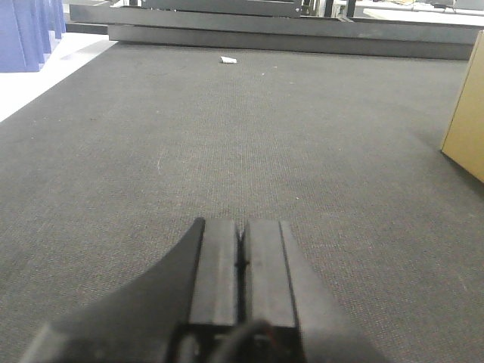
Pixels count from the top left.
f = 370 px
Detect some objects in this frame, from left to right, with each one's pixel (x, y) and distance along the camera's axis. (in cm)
1. blue plastic bin: [30, 30], 80.2 cm
2. small white object: [224, 60], 88.9 cm
3. cardboard box: [463, 142], 43.8 cm

